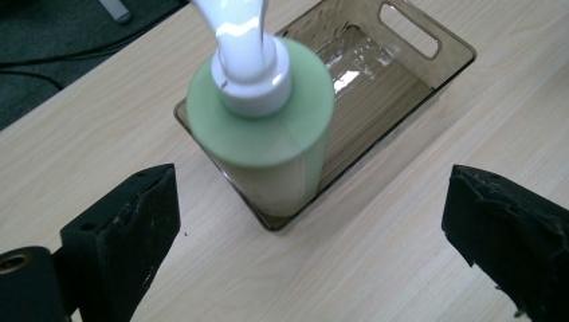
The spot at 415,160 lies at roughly 33cm from the camera.
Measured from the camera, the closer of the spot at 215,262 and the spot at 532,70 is the spot at 215,262.
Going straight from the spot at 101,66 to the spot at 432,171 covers 44cm.
